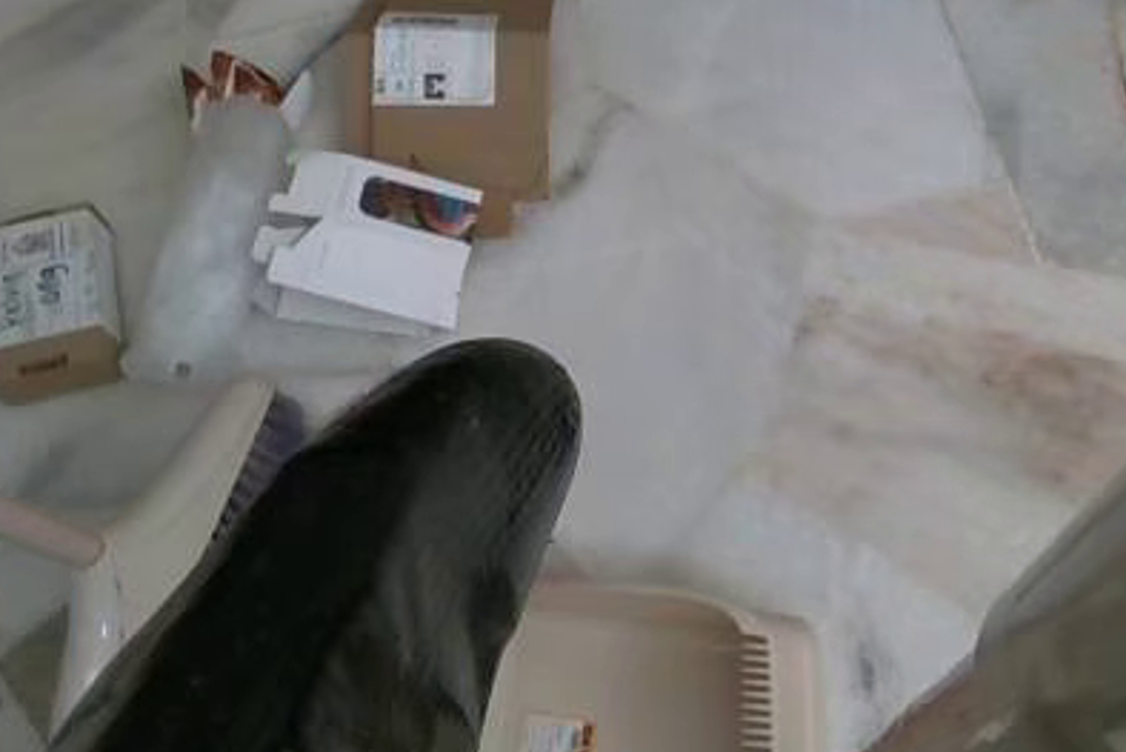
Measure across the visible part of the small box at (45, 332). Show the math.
Actual span: about 13.1 cm
Opposite edges: (37, 215), (50, 398)
Apparent span = sqrt((50 - 37)^2 + (398 - 215)^2) = 183 px
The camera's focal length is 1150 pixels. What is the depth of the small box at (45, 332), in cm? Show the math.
Depth = focal length * actual span / apparent span = 1150 * 13.1 / 183 = 82.3 cm
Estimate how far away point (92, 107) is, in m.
0.874
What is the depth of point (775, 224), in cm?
86.0
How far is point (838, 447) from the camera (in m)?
0.796
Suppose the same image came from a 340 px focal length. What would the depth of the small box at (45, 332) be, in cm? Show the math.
Depth = focal length * actual span / apparent span = 340 * 13.1 / 183 = 24.3 cm
